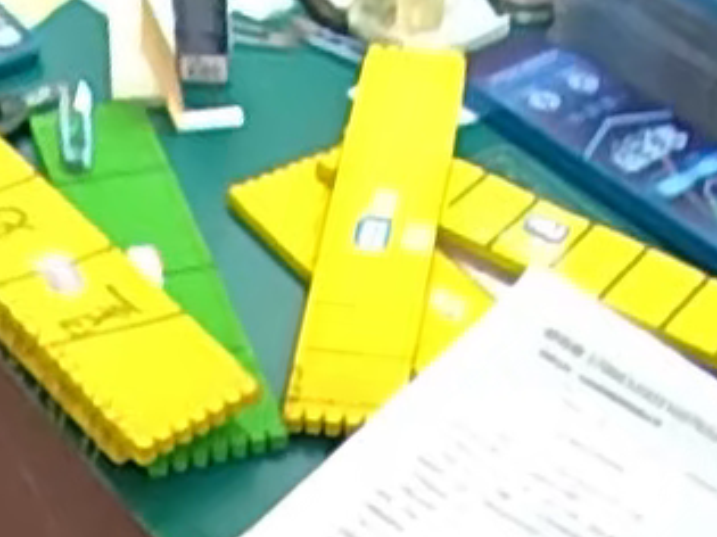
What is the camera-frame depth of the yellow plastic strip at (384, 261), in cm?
96.0
